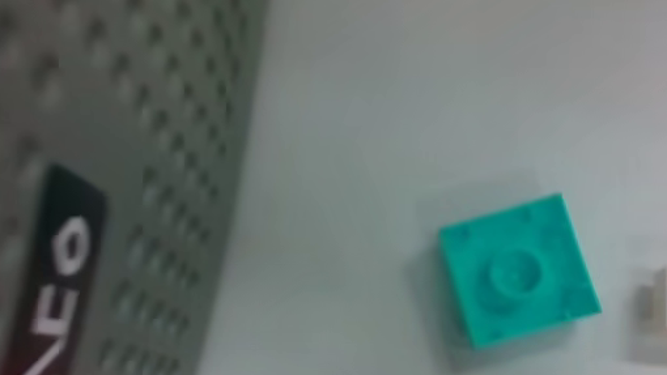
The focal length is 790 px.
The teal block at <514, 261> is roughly three centimetres across.
